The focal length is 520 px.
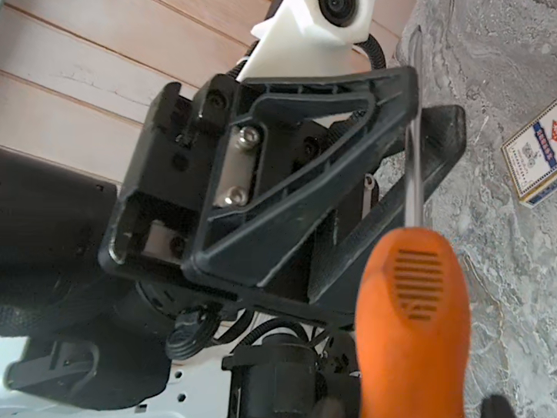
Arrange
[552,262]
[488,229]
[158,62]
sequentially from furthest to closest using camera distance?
[158,62] → [488,229] → [552,262]

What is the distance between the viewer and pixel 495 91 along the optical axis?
1.560 ft

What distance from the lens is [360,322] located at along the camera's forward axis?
0.328 feet

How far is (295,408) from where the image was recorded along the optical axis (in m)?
0.441

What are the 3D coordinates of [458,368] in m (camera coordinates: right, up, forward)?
(0.031, -0.026, 0.088)

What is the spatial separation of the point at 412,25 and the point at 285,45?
48.9 cm

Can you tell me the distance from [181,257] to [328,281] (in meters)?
0.047

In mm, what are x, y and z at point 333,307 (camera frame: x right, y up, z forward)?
(20, -31, 181)

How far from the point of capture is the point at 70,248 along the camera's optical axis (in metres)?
0.235

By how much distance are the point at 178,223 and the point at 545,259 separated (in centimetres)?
31.0

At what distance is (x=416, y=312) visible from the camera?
9.4 centimetres

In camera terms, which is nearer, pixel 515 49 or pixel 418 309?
pixel 418 309

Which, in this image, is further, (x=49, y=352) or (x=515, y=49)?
(x=515, y=49)

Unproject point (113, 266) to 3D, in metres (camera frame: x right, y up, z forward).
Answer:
(-0.047, -0.015, 0.177)

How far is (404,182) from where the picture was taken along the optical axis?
147mm

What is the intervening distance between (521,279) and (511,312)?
0.087ft

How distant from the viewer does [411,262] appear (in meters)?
0.102

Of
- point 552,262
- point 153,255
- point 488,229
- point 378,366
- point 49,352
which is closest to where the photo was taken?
point 378,366

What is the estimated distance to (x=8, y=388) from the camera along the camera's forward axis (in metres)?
0.317

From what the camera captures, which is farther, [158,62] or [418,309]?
[158,62]

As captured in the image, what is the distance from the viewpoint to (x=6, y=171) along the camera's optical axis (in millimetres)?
230

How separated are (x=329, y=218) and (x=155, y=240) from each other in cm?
5.5

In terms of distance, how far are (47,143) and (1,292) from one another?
480 millimetres
